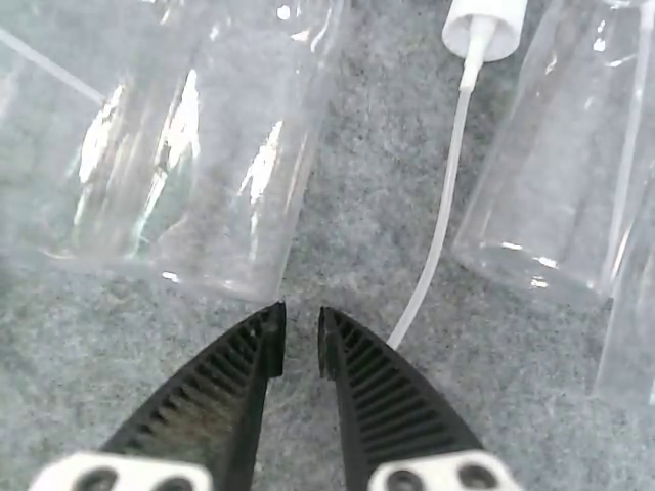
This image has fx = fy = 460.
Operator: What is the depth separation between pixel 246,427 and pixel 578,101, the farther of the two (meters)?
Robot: 0.066 meters.
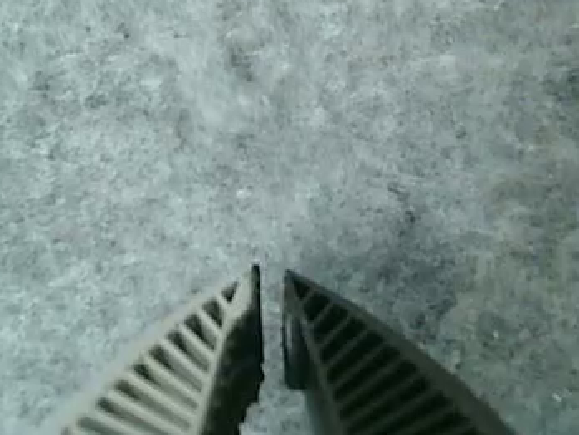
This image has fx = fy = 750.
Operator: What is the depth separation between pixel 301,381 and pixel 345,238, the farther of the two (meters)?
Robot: 0.035 meters.
